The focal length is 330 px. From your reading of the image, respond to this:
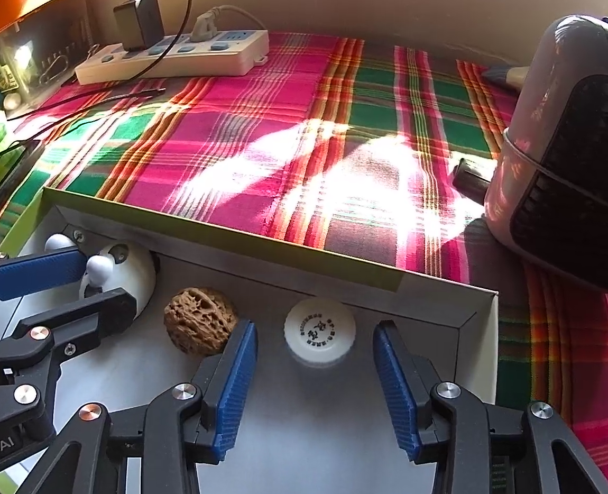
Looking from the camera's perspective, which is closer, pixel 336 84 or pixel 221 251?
pixel 221 251

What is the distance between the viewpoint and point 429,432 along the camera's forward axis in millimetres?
65

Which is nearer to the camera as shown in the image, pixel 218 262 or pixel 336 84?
pixel 218 262

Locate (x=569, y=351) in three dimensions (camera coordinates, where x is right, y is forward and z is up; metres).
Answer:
(0.138, 0.121, -0.055)

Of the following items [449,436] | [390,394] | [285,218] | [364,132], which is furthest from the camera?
[364,132]

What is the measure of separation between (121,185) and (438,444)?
0.221 metres

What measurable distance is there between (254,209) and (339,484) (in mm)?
140

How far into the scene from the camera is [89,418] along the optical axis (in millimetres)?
60

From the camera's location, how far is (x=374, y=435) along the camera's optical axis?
0.109m

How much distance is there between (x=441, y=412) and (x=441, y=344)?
6.2cm

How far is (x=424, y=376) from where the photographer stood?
82mm

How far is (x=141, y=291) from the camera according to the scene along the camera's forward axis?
0.132 metres

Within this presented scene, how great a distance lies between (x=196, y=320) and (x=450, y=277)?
118mm

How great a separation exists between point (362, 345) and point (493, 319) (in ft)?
0.178

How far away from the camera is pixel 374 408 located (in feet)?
0.377

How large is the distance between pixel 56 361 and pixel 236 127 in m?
0.191

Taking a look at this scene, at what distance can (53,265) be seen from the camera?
12.7 cm

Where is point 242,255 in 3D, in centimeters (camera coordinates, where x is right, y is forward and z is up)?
(-2.5, 13.2, -0.4)

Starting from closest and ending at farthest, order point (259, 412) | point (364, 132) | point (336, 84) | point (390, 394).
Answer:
point (390, 394) → point (259, 412) → point (364, 132) → point (336, 84)

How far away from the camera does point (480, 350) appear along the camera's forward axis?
102 mm

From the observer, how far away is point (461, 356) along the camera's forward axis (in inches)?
4.65

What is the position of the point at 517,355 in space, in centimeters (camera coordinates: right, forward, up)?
(10.1, 12.4, -5.2)

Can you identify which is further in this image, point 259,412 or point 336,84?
point 336,84
